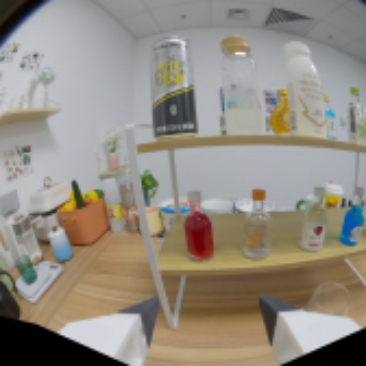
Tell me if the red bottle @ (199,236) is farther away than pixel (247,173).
no
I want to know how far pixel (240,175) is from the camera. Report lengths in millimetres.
Around 2006 mm.
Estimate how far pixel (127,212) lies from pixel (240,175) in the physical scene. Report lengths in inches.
61.4 in or so.
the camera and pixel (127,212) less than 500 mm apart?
no
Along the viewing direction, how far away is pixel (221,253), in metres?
About 0.267 m from the camera.
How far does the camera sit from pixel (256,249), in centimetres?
Depth: 23.2 cm.
